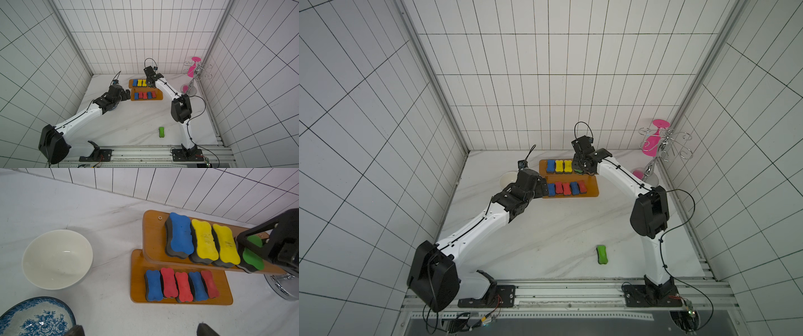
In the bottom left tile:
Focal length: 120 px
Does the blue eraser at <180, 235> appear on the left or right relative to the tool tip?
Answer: right
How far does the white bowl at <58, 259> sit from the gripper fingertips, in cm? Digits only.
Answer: 26.6
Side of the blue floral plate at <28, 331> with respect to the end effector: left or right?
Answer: left
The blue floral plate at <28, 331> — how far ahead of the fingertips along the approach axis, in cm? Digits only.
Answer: 7.4
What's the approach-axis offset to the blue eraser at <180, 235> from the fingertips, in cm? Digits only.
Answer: 11.4
